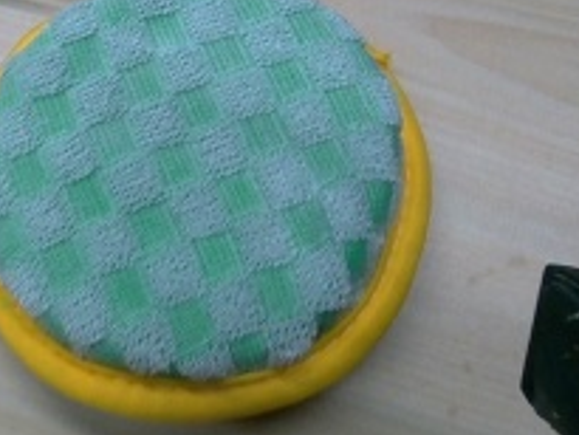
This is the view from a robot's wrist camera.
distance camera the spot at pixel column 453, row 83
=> 7.5 in
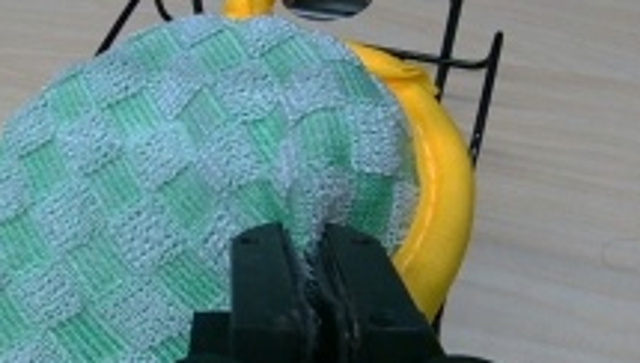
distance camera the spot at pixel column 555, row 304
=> 9.3 in
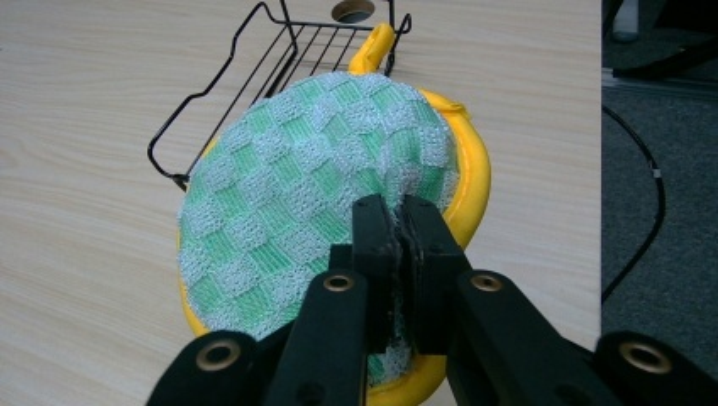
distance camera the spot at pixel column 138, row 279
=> 10.7 in
